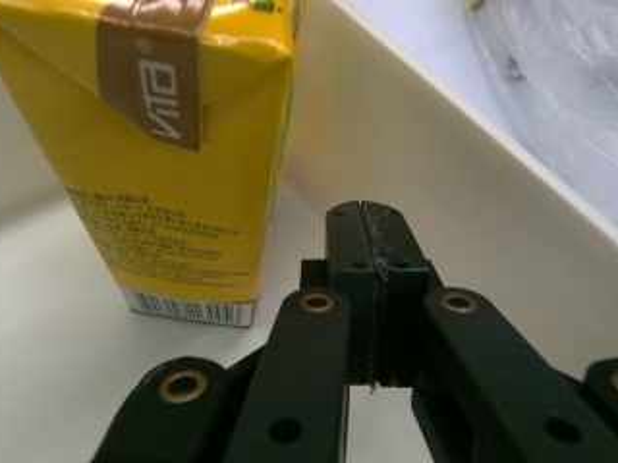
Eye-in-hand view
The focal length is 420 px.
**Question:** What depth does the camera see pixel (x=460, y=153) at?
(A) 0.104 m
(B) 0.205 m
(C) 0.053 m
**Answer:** A

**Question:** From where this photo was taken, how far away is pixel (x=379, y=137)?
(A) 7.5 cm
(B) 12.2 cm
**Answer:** B

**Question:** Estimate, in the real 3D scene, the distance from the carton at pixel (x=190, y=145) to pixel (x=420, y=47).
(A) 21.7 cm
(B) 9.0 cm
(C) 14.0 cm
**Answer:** A

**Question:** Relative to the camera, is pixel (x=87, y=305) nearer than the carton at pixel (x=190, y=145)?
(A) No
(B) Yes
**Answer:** A

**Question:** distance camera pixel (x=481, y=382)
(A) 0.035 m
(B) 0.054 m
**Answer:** B

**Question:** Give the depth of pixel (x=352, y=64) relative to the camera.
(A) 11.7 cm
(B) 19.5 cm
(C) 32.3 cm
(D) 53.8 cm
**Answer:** A

